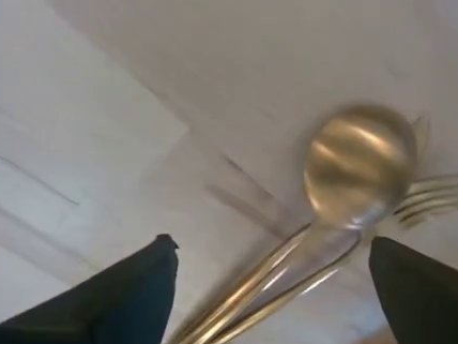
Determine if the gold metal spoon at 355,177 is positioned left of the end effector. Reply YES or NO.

NO

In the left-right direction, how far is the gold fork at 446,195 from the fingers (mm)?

84 mm right

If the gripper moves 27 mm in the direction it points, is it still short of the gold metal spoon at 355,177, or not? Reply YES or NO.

YES

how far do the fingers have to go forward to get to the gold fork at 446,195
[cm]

5 cm

